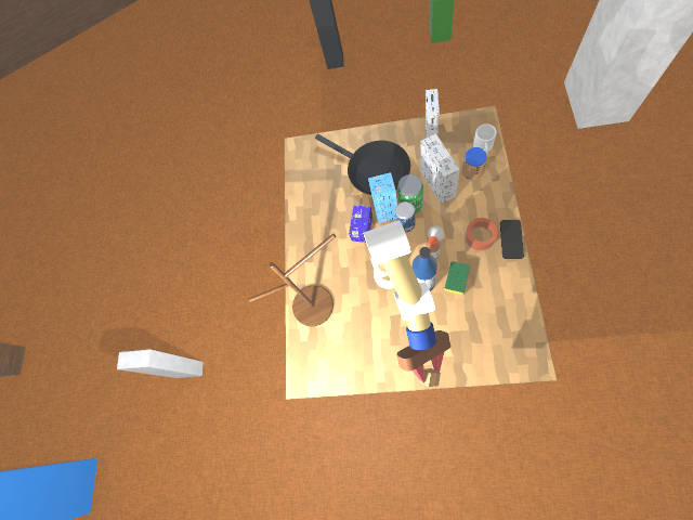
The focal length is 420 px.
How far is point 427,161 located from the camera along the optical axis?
1477 millimetres

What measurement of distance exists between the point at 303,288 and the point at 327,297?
95 millimetres

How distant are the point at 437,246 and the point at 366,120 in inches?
66.33

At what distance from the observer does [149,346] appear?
253.0 cm

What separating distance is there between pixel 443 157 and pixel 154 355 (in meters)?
1.572

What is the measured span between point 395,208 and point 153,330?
1.843 metres

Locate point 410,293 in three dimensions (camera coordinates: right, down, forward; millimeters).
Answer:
(155, 79, 1016)

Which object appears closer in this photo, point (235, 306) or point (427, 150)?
point (427, 150)

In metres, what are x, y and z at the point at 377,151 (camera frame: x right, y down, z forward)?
(0.122, -0.429, 1.665)

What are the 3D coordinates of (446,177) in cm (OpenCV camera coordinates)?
(32.9, -27.2, 138.7)

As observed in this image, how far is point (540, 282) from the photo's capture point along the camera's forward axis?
2.280 meters

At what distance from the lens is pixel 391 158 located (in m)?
1.650

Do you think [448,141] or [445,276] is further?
[448,141]

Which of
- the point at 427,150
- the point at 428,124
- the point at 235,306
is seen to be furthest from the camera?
the point at 235,306

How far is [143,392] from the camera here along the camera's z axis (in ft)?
7.999

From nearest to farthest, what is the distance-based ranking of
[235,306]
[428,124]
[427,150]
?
1. [427,150]
2. [428,124]
3. [235,306]

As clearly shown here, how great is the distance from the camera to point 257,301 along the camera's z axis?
8.243 feet

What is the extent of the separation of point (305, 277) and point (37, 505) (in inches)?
67.76

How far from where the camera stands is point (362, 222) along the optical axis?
1.505m

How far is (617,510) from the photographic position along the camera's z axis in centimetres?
188.9

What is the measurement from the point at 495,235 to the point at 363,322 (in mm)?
536

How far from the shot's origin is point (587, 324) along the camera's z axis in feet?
7.121

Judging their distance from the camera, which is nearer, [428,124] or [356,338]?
[356,338]
